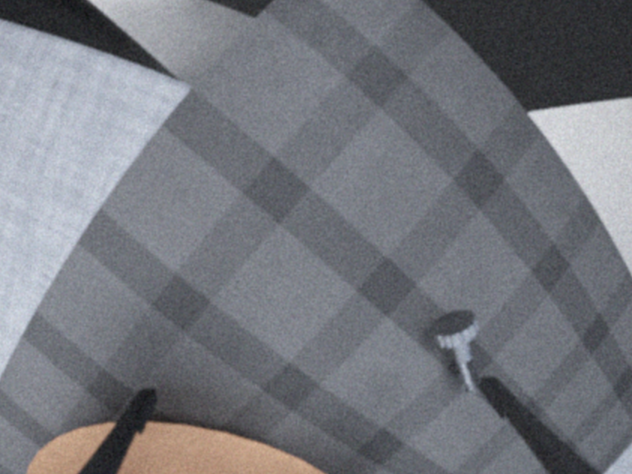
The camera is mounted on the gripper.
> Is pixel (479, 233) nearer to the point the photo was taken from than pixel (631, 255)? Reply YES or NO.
YES
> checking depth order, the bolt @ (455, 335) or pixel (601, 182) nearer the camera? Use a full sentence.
In the comparison between the bolt @ (455, 335) and pixel (601, 182), the closer to the camera is the bolt @ (455, 335).
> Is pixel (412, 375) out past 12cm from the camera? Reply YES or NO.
YES
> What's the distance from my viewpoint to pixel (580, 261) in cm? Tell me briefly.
Pixel (580, 261) lies at roughly 17cm from the camera.
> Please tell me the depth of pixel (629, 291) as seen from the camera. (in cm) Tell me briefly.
The depth of pixel (629, 291) is 17cm.
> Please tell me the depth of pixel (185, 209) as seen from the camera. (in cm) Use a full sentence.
Seen from the camera, pixel (185, 209) lies at a depth of 14cm.
